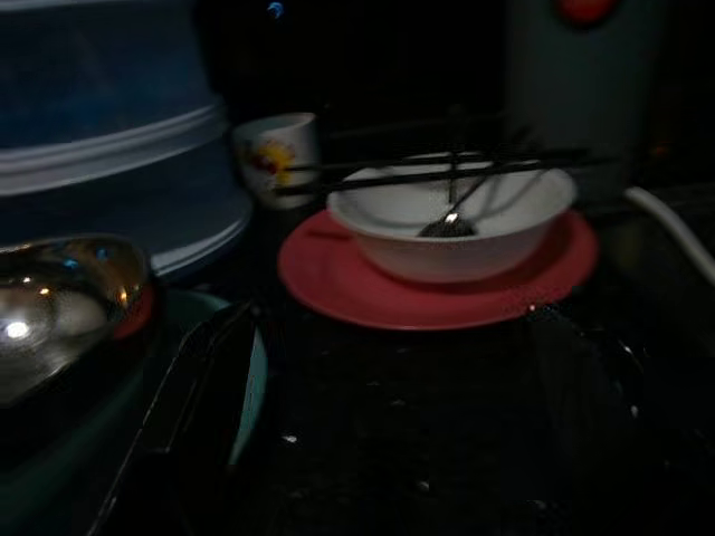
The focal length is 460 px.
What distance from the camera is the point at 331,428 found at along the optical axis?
21.4 cm

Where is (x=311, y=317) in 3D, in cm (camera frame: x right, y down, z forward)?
(-3.4, 3.7, 29.3)

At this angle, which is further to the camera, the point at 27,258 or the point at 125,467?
the point at 27,258

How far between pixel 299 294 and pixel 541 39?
0.265 metres

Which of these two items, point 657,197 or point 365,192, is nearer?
point 365,192

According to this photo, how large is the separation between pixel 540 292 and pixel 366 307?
0.104 meters

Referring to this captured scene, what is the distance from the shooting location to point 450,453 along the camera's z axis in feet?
0.638

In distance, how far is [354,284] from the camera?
1.030 ft

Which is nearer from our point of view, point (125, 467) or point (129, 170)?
point (125, 467)

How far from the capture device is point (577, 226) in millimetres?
319

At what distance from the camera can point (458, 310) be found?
0.269 meters

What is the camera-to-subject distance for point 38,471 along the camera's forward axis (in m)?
0.156

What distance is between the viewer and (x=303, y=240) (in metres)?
0.362

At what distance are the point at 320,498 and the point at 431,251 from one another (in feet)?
0.462

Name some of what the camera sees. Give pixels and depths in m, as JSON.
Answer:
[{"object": "steel bowl", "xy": [55, 302], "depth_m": 0.230}]

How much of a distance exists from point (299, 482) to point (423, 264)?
139mm

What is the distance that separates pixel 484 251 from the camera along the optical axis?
262 millimetres

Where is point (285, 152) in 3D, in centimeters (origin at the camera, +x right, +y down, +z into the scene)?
(-7.7, -10.5, 44.0)
